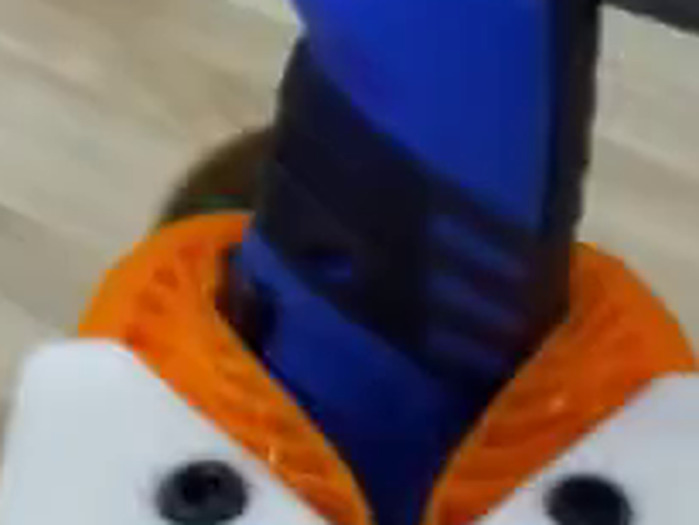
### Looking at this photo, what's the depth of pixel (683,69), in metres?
about 0.68 m

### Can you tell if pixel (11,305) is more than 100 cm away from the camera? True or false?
false

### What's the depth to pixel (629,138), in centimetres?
about 66 cm

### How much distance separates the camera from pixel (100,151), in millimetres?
about 709 mm

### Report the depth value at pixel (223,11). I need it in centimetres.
about 75 cm

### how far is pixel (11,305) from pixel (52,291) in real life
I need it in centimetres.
about 2 cm

